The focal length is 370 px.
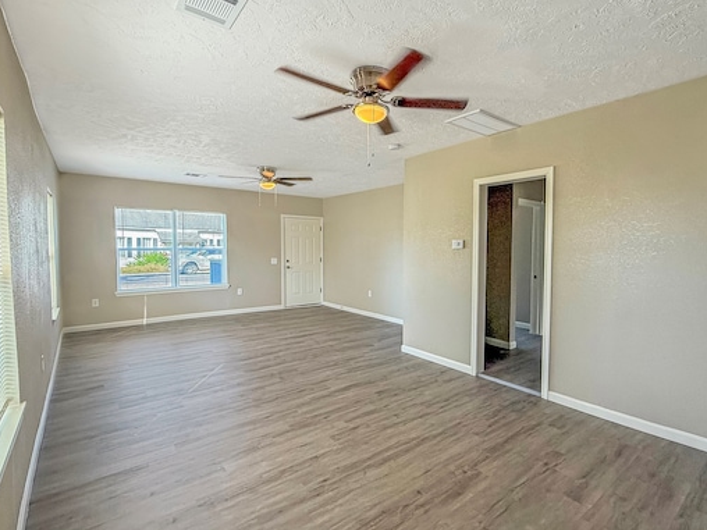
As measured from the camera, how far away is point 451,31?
193 centimetres

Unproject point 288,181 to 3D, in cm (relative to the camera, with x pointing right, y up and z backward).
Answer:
(-99, 133, -595)

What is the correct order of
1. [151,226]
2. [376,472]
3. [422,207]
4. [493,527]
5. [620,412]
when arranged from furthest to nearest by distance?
1. [151,226]
2. [422,207]
3. [620,412]
4. [376,472]
5. [493,527]

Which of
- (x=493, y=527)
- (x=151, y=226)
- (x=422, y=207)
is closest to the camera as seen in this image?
(x=493, y=527)

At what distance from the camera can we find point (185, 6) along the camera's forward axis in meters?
1.83

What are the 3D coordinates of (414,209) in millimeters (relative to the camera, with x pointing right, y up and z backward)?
(805, 719, -4662)

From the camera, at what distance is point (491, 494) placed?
6.78ft

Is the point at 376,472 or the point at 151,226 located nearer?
the point at 376,472

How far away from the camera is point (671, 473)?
84.5 inches

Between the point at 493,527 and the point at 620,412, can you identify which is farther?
the point at 620,412

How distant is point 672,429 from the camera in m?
2.50

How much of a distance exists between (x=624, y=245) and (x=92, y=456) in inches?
164

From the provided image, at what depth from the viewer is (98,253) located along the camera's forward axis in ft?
21.3

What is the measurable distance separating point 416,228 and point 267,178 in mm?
2336

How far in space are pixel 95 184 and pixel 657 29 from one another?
746cm

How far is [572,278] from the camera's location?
306 cm

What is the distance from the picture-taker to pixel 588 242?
2954mm

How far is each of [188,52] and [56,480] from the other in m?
2.70

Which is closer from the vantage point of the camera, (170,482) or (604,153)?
(170,482)

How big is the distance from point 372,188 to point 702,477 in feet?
20.0

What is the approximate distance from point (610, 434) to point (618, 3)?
2.82 metres

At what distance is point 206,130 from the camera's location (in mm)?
3775

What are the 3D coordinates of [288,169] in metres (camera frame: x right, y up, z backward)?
(-0.93, 1.44, -5.60)
